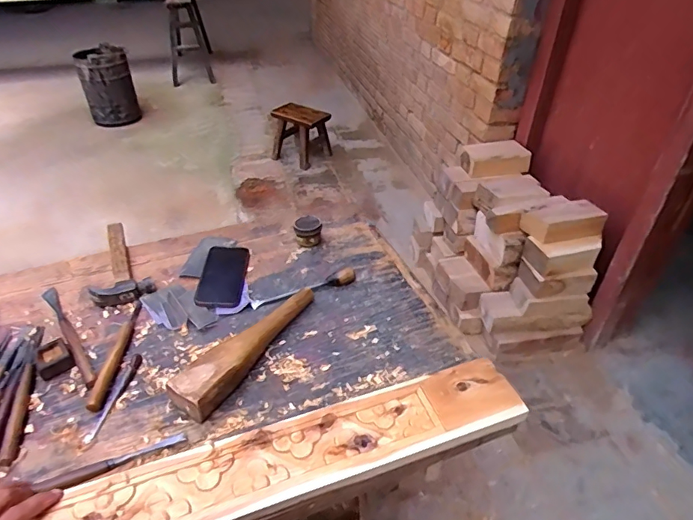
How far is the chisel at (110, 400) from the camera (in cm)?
67.5
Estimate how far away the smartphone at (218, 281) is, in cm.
88.4
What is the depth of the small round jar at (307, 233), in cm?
95.5
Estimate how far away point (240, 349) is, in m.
0.700
